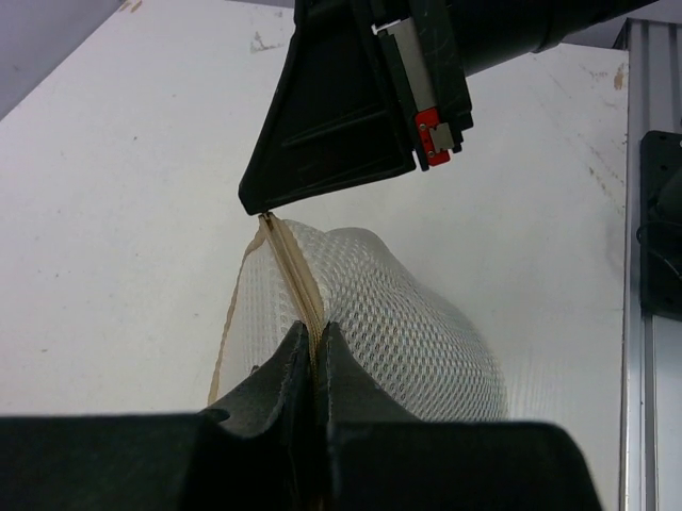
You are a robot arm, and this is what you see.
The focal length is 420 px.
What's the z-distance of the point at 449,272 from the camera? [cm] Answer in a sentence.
The camera is 35.9 centimeters from the point at 449,272.
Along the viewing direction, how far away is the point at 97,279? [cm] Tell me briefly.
Depth: 37.9 centimeters.
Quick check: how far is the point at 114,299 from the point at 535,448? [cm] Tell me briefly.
Around 40.3 centimeters, point to point.
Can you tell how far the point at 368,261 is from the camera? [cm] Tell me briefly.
About 16.3 centimeters.
